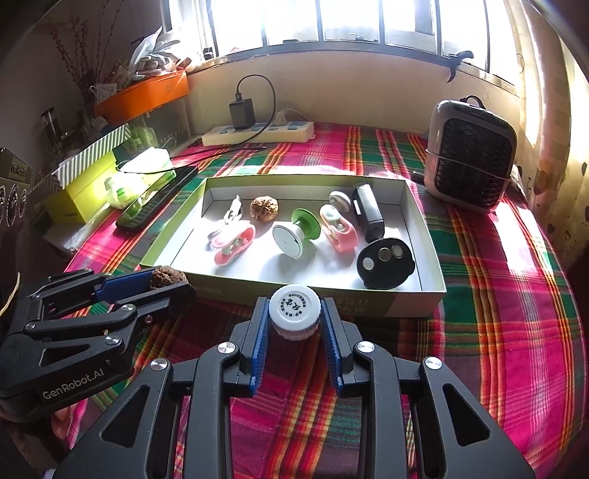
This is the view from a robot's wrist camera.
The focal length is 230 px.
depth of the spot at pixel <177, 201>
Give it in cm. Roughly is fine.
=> 31 cm
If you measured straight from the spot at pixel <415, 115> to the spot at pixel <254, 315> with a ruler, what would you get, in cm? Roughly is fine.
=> 56 cm
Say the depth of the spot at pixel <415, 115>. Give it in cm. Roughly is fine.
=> 41 cm
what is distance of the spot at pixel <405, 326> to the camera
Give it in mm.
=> 148 mm
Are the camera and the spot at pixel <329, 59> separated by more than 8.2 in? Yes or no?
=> yes
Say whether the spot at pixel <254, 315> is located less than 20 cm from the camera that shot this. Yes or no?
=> yes
